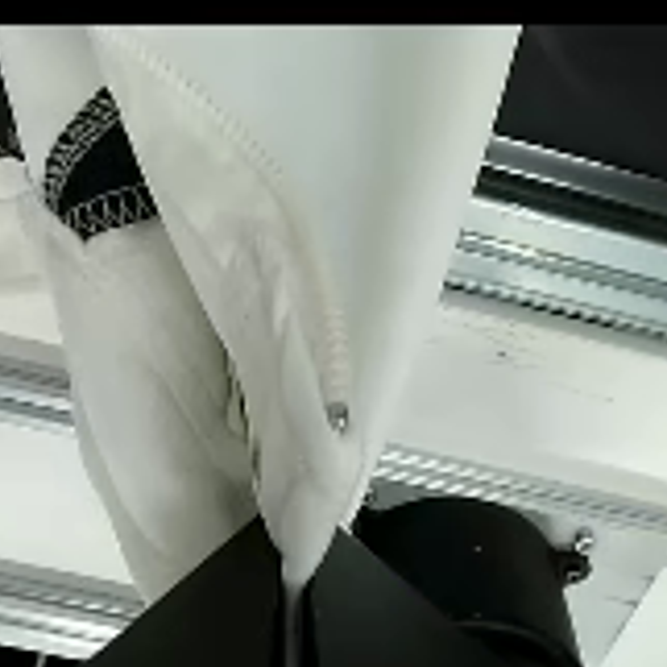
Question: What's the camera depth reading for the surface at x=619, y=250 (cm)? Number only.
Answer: 37.4

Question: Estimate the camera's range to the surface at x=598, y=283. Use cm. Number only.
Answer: 38.3

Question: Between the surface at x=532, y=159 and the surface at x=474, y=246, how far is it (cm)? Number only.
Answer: 3.8

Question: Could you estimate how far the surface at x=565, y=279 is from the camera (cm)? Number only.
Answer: 38.2

